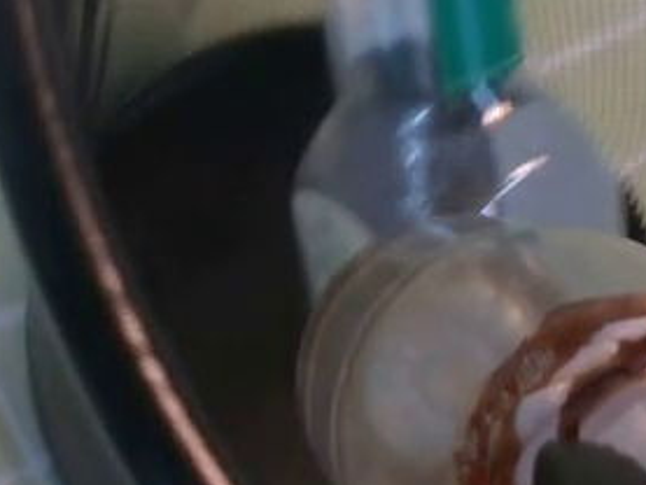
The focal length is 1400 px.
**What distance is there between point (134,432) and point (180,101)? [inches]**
11.2 in

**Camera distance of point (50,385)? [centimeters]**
36.3 cm

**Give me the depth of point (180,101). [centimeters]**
39.8 cm

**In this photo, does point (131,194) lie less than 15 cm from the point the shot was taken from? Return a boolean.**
false

